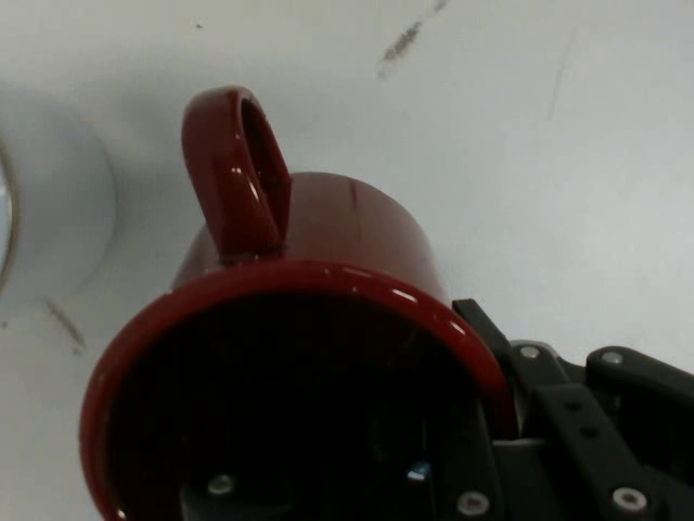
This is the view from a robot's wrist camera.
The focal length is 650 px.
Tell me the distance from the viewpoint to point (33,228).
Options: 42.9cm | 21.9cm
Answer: 21.9cm
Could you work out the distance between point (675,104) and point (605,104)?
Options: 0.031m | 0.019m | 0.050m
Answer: 0.031m
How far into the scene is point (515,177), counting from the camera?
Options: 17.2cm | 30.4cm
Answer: 30.4cm
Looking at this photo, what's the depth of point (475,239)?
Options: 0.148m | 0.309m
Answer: 0.309m
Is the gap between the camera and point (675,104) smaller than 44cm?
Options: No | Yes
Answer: Yes
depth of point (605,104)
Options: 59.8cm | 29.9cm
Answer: 29.9cm
